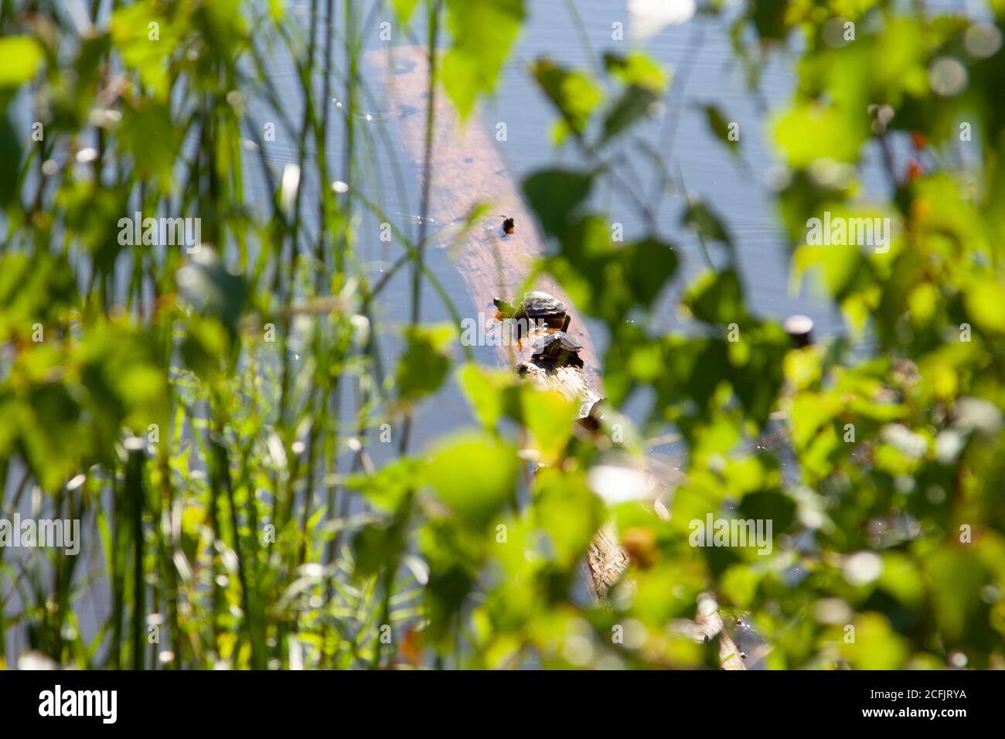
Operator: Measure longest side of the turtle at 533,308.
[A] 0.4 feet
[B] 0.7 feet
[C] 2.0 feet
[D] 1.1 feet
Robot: B
